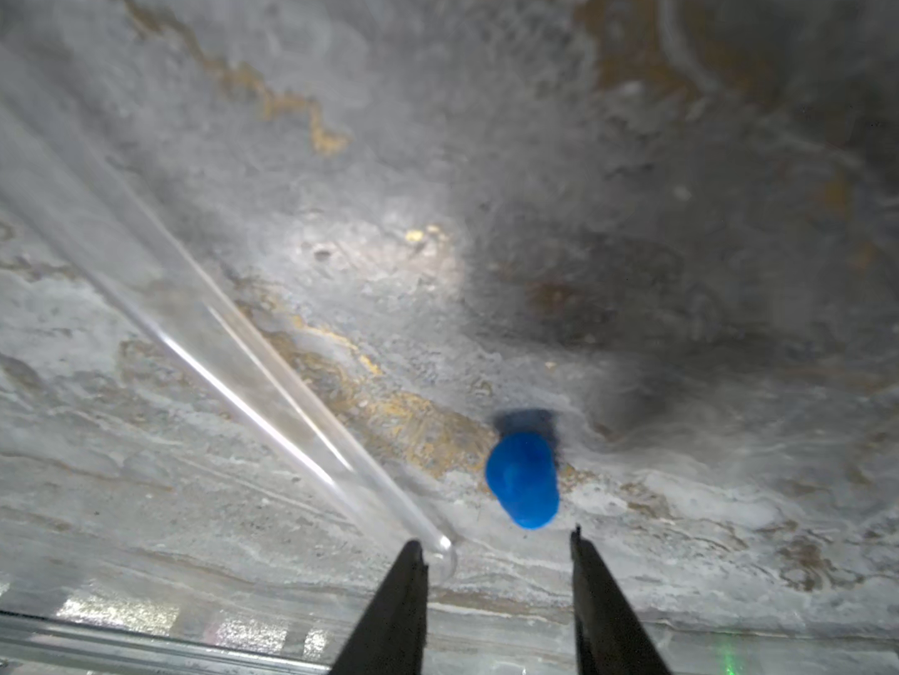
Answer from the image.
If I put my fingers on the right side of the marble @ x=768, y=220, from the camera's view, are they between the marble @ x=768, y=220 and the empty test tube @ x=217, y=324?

no

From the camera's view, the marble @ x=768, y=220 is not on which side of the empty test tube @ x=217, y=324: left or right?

left

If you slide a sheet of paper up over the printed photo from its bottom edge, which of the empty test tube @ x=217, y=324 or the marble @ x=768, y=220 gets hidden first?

the empty test tube

